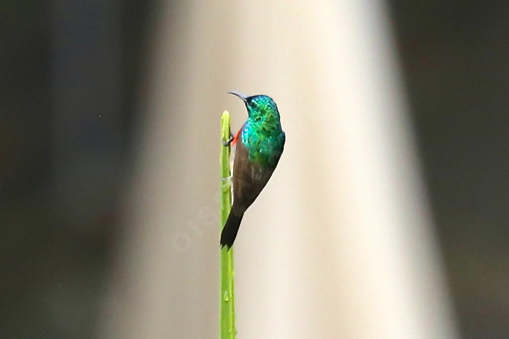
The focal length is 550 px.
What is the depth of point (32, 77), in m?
0.406
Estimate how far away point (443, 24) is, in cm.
43.4
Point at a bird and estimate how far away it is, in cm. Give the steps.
Pixel: (253, 158)
Edge pixels: (228, 248), (266, 96)
Span in the image = sqrt((266 - 228)^2 + (248 - 96)^2) = 157 px
Physical span: about 9.3 cm
Distance from the camera = focal length * physical span / span in the image = 550 * 9.3 / 157 = 32.6 cm
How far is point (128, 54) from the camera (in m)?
0.437
